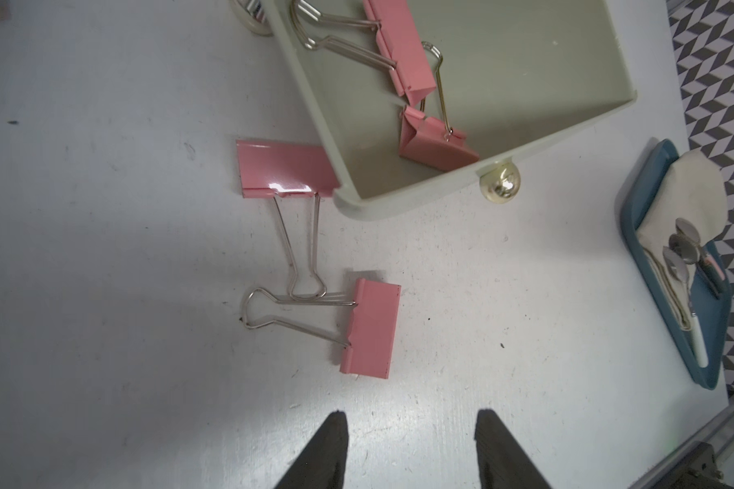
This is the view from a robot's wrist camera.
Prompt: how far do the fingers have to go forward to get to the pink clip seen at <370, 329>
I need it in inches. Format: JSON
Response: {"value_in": 2.6}

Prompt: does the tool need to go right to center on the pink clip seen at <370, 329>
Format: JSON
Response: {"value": false}

